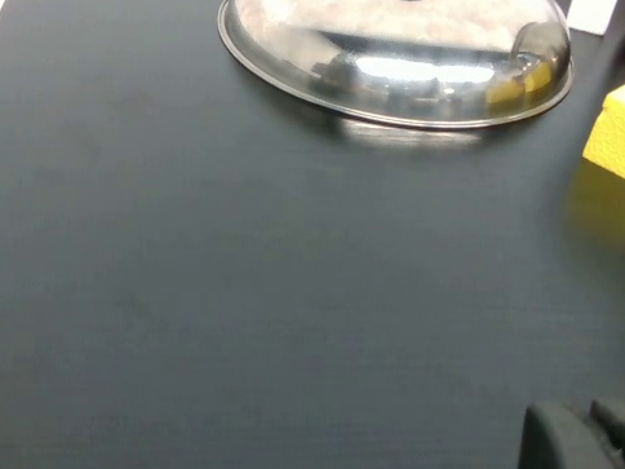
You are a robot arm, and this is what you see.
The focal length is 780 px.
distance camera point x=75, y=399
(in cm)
It's roughly 26 centimeters from the lens.
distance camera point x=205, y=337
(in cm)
It's roughly 29 centimeters from the lens.
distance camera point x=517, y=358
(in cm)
It's roughly 30 centimeters from the lens.
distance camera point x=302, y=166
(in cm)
It's roughly 39 centimeters from the lens.
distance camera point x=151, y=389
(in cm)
It's roughly 27 centimeters from the lens.
